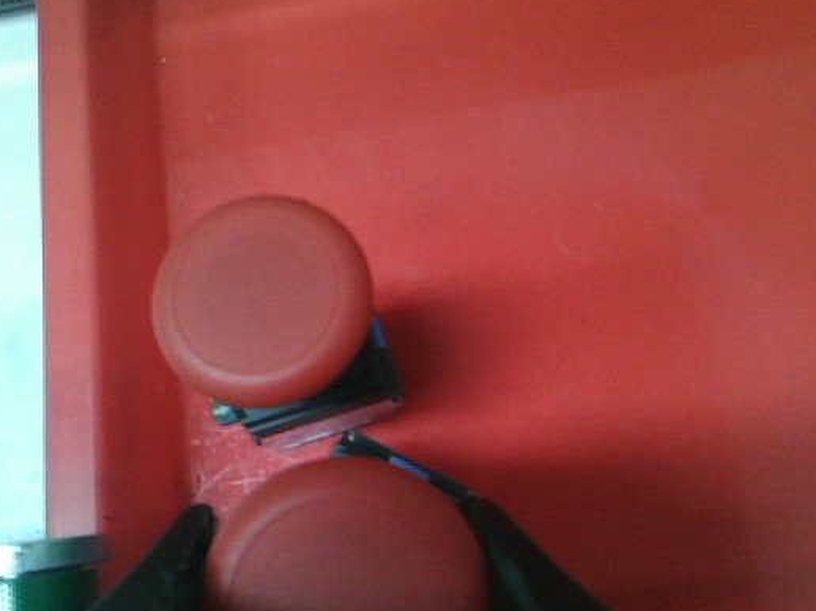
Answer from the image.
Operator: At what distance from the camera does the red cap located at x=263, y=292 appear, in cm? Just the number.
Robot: 13.6
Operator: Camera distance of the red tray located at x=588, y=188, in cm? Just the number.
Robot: 21.4
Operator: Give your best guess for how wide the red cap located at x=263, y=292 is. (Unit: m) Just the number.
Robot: 0.038
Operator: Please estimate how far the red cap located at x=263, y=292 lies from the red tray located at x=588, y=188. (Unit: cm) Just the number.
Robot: 11.9
